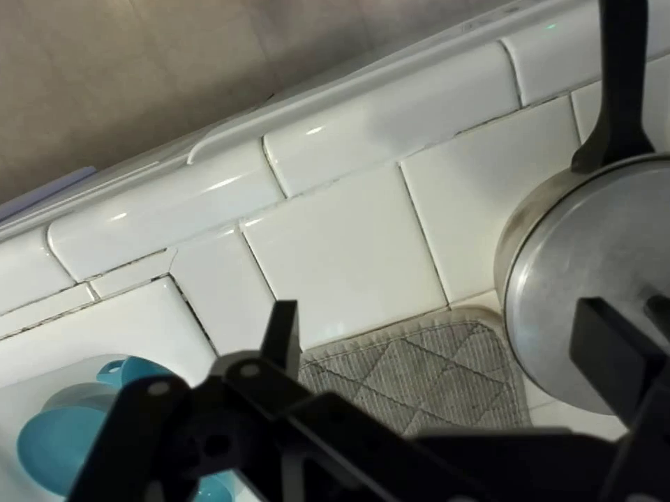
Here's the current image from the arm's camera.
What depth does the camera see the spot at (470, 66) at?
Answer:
roughly 29.9 cm
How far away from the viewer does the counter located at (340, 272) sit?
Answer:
roughly 34.8 cm
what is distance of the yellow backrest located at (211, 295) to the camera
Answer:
not in frame
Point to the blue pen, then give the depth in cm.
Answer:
not in view
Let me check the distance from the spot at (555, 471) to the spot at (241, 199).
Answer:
roughly 26.7 cm
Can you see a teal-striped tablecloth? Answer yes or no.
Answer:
no
